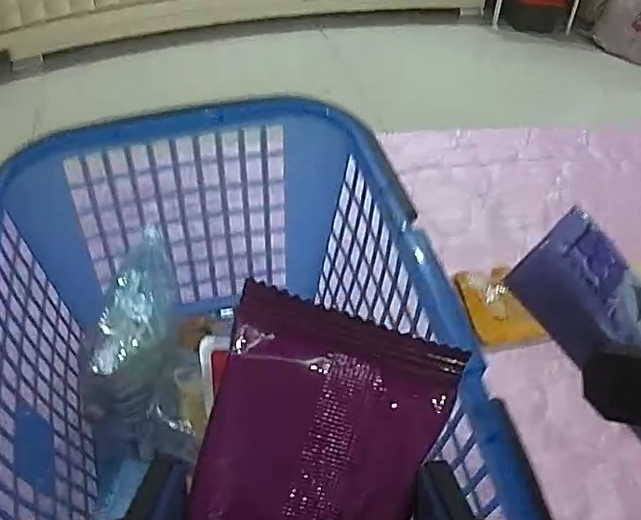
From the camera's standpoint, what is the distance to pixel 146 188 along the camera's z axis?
0.881 feet

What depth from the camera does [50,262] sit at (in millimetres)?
258

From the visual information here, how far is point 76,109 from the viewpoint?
1.194m

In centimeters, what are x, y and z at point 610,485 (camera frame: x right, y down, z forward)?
(16.3, 12.0, 27.1)

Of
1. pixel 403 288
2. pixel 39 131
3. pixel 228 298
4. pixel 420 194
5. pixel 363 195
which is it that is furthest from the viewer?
pixel 39 131

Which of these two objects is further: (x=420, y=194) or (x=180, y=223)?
(x=420, y=194)

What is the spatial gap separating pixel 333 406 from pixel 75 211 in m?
0.194

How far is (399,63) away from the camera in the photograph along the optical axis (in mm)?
1344

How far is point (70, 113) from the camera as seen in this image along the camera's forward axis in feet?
3.882

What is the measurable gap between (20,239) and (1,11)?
1291mm

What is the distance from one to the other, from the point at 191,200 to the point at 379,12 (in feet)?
4.734

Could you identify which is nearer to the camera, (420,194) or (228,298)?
(228,298)

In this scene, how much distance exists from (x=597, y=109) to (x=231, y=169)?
4.333ft

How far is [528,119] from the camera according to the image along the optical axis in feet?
4.044

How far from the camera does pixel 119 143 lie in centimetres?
24.9

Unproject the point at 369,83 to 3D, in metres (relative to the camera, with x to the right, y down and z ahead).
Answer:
(0.115, -0.406, 1.277)

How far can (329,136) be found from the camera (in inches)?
10.27

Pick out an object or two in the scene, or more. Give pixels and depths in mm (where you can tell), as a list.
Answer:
- blue plastic basket [7, 349]: 194 mm
- pink cloth [612, 220]
- dark purple snack packet [313, 489]: 115 mm
- clear wrapped packet [134, 313]
